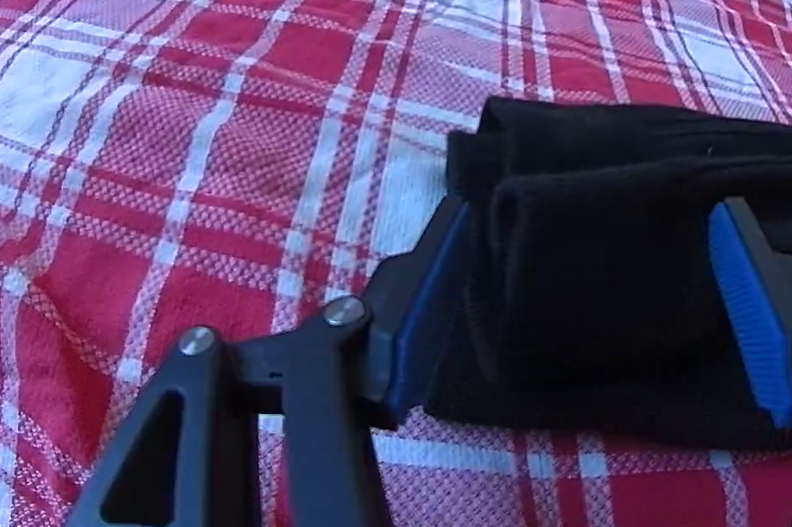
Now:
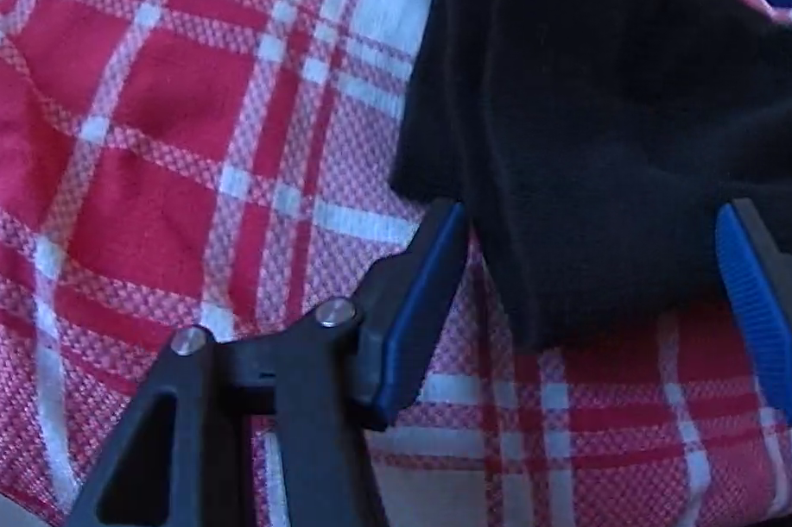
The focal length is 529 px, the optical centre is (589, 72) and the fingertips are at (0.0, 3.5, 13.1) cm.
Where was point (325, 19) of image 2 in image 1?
[341, 242]
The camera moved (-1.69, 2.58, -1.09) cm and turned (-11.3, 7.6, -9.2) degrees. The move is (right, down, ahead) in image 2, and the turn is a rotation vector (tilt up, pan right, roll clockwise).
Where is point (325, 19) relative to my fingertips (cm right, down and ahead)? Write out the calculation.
Same point in image 1: (341, 242)
Lens distortion: too large to triangulate
Depth by eye ≈ 14.3 cm
Right of the camera ≈ -7.9 cm
Down from the camera ≈ -1.6 cm
Offset = (right, down, depth) − fingertips = (-7.9, -1.6, 14.3) − (0.0, 3.5, 13.1) = (-7.9, -5.1, 1.2) cm
Is that point where the fingertips would close? no
